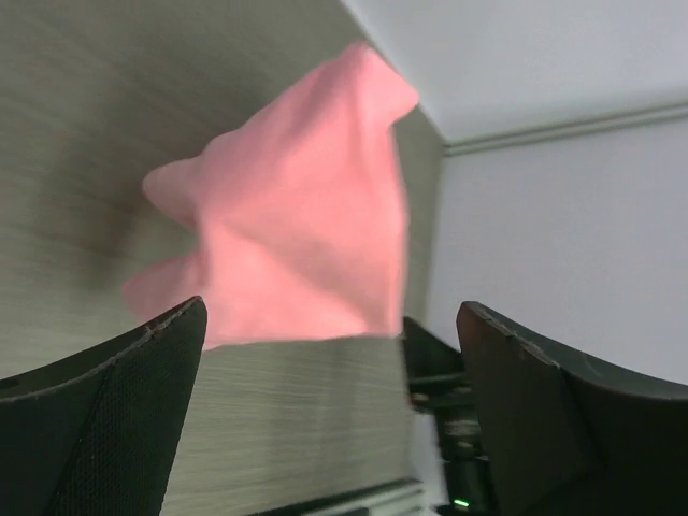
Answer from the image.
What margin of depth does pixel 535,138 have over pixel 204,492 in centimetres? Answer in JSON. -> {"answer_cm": 46.8}
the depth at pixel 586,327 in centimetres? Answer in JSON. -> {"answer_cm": 72.6}
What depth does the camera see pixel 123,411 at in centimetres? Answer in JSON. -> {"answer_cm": 8.9}
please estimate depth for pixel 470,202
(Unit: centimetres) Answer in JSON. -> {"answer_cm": 93.1}
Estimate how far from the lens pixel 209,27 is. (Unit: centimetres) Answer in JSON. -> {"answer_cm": 41.6}
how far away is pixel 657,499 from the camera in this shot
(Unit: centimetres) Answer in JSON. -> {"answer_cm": 6.2}
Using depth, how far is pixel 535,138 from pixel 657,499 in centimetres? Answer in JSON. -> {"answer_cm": 93.0}
